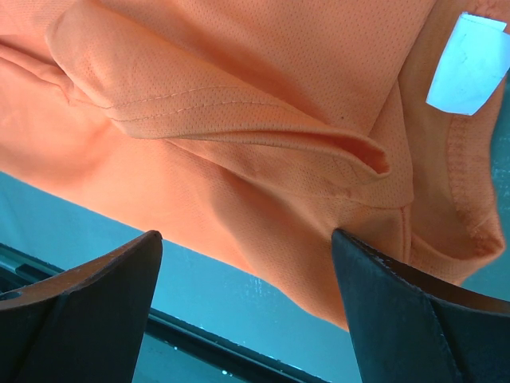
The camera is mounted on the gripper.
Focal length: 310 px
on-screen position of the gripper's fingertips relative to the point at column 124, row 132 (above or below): below
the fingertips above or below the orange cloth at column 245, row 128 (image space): below
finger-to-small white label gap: 4.2 in
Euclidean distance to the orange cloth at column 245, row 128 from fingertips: 2.4 in
